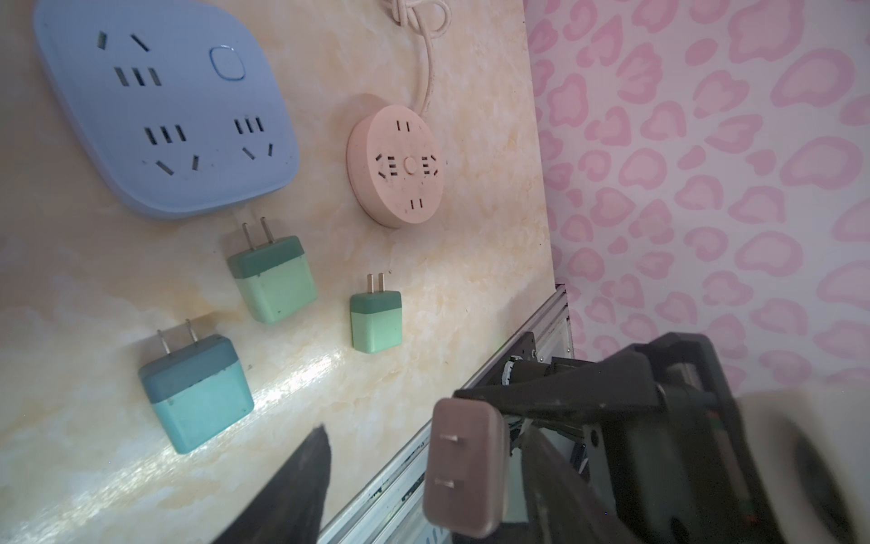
With respect to the fingertips, the white adapter at (167, 91) shows up on the left side of the frame.
Looking at the teal plug at (195, 382), you'd find the gripper off to the right in this shot.
Toward the teal plug at (195, 382), the white adapter at (167, 91) must move in the image in this vertical direction: down.
